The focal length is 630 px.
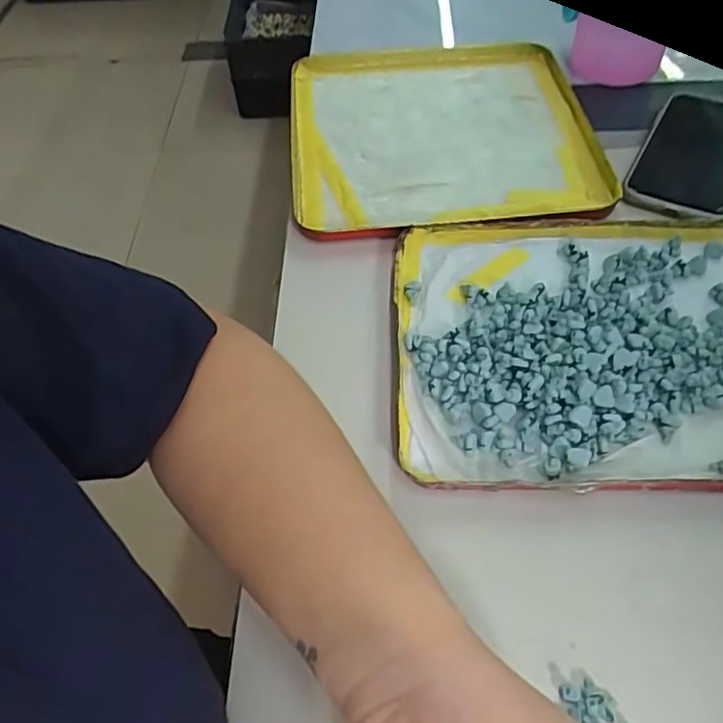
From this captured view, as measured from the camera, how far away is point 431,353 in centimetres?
38.4

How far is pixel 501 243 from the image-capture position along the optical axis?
1.477 ft

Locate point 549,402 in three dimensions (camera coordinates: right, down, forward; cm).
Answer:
(10.5, 2.3, 35.2)

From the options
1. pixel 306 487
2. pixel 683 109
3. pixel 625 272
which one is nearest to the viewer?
pixel 306 487

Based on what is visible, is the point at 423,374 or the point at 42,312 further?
the point at 423,374

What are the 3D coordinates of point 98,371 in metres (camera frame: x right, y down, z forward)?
(-0.107, 0.004, 0.259)

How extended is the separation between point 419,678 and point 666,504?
181 mm

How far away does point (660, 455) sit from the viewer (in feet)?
1.131

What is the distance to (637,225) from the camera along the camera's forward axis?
0.456m

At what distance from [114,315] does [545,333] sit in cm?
24.5

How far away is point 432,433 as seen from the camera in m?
0.358

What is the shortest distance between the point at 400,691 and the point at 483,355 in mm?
209

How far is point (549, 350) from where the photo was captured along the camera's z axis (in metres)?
0.372

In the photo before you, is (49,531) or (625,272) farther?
(625,272)

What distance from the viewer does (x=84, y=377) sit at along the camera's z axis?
0.835 feet

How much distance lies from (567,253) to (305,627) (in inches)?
12.15

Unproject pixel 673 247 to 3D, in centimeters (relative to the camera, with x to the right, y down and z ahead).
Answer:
(21.4, -7.8, 43.6)

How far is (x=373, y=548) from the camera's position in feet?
0.838

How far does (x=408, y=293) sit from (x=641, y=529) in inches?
7.74

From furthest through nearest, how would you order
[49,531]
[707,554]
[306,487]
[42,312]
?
1. [707,554]
2. [306,487]
3. [42,312]
4. [49,531]

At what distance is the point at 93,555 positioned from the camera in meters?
0.229

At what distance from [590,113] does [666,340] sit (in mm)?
268

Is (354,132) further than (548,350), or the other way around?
(354,132)
